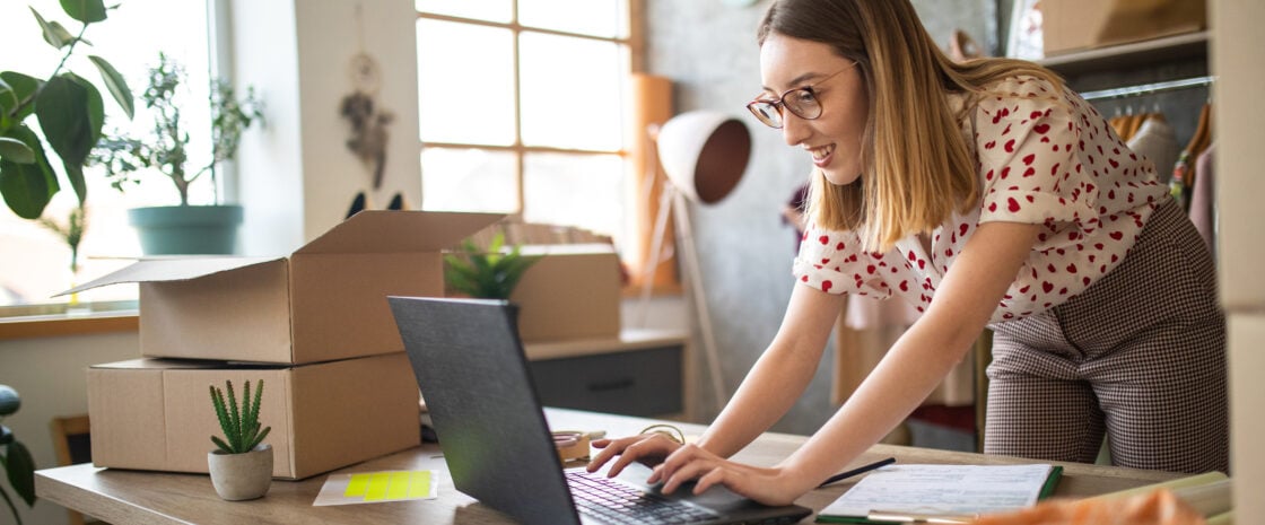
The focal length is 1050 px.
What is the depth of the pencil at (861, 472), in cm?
123.7
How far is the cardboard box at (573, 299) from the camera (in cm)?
307.8
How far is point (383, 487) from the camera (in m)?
1.261
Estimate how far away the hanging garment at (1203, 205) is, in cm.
253.3
